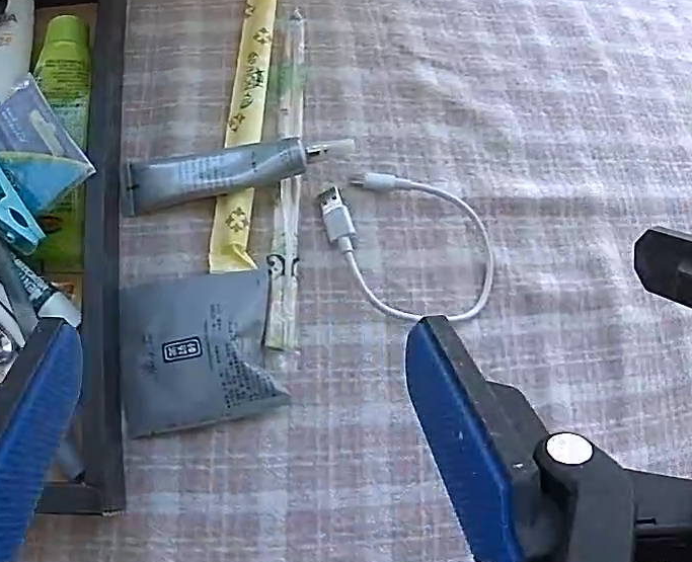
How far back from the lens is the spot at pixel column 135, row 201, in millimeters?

307 mm

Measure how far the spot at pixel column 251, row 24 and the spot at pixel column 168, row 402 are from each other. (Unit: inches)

9.1 in

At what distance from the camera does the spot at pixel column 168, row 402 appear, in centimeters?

27.0 cm

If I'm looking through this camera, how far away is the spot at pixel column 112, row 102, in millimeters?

293 mm

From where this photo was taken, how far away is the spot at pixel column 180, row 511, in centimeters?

26.2 cm

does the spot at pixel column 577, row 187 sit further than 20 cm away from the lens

yep

